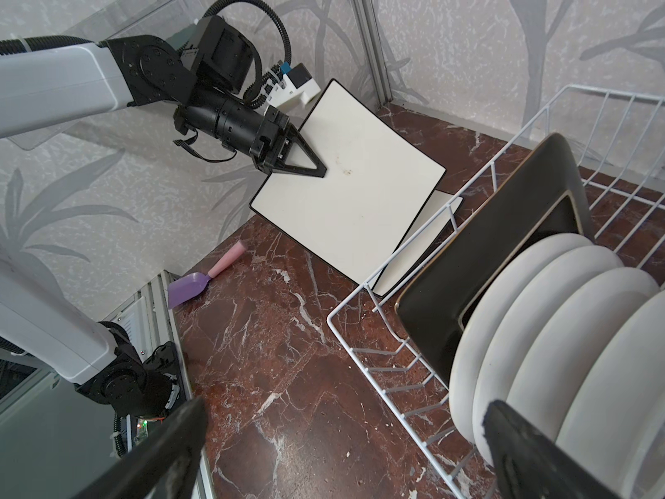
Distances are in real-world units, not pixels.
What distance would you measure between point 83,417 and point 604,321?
799 millimetres

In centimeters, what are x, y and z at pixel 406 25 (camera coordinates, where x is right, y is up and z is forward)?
(15.8, 44.5, 59.7)

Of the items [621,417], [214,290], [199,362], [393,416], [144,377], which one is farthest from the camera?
[214,290]

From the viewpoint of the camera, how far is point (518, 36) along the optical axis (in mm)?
437

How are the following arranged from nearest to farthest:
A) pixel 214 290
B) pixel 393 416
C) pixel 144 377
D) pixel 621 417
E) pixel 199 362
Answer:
1. pixel 621 417
2. pixel 393 416
3. pixel 144 377
4. pixel 199 362
5. pixel 214 290

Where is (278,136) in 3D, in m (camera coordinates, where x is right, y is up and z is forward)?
(-0.074, 0.145, 0.388)

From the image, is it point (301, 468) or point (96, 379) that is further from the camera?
point (96, 379)

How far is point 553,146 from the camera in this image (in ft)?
0.723

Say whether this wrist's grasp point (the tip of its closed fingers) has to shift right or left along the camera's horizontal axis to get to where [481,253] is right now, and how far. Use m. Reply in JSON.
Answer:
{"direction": "right", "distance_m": 0.110}

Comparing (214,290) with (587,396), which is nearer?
(587,396)

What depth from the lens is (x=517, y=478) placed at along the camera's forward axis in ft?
0.250

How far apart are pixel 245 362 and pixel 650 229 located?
1.991 ft

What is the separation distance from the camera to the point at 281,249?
59.6 centimetres

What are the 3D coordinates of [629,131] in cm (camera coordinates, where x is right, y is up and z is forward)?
(42.6, 15.8, 39.0)

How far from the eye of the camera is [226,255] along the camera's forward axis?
0.616 m

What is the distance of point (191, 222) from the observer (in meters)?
0.700

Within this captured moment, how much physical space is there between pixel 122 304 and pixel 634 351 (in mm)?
890

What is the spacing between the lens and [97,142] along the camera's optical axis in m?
0.535

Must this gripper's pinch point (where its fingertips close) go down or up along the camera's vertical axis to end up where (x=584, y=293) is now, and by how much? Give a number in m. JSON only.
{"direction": "up", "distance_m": 0.023}

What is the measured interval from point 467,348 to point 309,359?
284 mm

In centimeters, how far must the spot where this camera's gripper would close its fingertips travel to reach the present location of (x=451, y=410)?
17.6

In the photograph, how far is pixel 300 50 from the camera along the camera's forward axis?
2.080ft

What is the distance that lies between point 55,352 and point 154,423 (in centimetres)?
20.0

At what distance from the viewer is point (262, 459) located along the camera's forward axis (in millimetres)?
385

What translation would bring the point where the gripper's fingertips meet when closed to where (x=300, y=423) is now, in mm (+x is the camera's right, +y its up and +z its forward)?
(-46, -176, 296)

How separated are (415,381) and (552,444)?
1.052 ft

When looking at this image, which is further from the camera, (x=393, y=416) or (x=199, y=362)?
(x=199, y=362)
